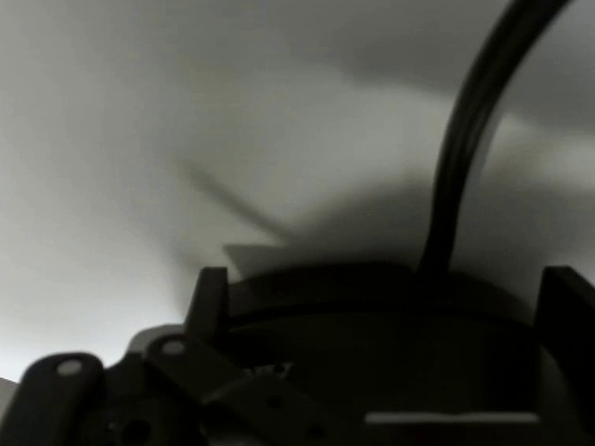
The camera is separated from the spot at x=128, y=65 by 110 mm.
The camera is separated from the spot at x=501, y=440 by 91 mm.
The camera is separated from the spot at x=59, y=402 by 94 mm.
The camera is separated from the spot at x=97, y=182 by 142 mm.
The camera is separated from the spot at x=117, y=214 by 153 mm.
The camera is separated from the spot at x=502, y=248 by 166 mm.
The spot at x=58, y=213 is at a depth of 152 mm.
